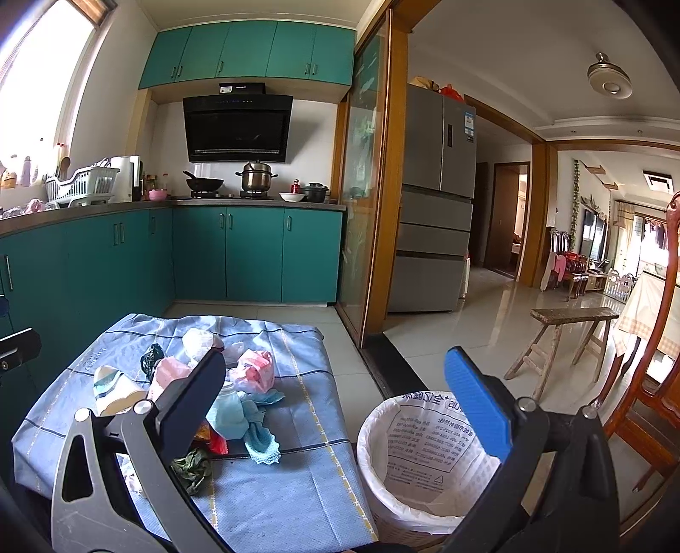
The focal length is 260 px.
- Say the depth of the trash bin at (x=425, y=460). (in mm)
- Around 412 mm.
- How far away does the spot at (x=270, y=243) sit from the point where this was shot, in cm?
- Around 182.7 cm.
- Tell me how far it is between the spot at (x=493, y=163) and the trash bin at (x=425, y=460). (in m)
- Around 5.172 m.
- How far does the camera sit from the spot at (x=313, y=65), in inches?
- Around 62.1 in.
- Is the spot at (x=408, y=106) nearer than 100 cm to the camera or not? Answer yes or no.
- No.
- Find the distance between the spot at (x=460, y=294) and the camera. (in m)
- Around 2.516 m.
